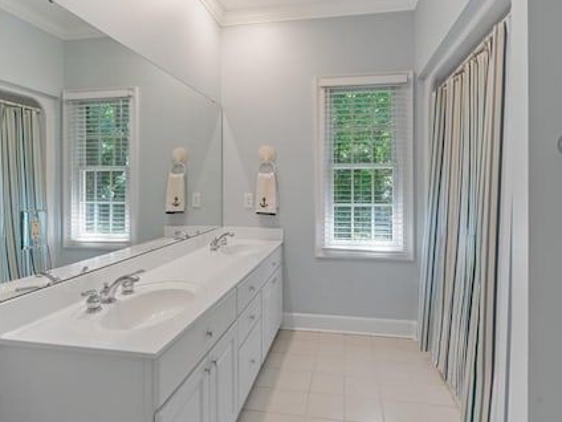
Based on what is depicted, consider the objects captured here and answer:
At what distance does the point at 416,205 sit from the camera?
276cm

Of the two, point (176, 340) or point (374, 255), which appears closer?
point (176, 340)

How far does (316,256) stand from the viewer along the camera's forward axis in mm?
2952

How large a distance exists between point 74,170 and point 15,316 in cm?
61

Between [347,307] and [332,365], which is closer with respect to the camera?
[332,365]

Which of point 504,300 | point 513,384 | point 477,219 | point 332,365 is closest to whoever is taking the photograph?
point 513,384

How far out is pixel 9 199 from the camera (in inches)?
48.2

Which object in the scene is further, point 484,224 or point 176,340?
point 484,224

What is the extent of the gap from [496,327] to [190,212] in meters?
2.01

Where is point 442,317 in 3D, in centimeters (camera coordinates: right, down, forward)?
(108, 70, 220)

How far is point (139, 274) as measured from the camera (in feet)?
5.93

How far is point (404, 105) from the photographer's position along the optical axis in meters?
2.71

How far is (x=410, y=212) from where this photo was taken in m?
2.77

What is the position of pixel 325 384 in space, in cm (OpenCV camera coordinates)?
(30, 112, 223)

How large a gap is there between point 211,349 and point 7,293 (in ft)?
2.46

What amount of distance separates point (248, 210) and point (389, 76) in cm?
170

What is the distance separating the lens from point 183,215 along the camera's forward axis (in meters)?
2.43

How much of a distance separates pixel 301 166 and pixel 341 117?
56 cm

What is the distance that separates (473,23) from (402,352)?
7.55 ft

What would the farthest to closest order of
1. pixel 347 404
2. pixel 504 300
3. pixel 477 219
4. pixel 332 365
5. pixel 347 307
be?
pixel 347 307 > pixel 332 365 > pixel 347 404 > pixel 477 219 > pixel 504 300

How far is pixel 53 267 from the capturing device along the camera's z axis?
4.65 ft

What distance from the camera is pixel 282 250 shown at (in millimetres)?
3013

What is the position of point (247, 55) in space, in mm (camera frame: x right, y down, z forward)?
(-298, -1424, 2947)
